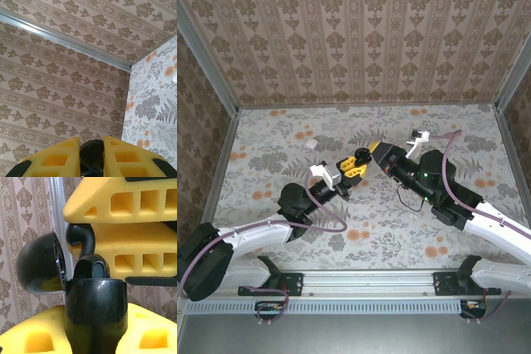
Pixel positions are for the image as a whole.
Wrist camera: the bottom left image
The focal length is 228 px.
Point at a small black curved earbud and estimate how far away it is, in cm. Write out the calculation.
Pixel: (78, 235)
Endpoints: (66, 240), (95, 240)
Size in pixels = 95 - 66 = 29 px
Actual size ~ 1.4 cm
Distance = focal length * actual size / size in pixels = 228 * 1.4 / 29 = 11.0 cm
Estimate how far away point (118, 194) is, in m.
0.107
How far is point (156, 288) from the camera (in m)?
0.726
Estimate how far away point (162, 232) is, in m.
0.120
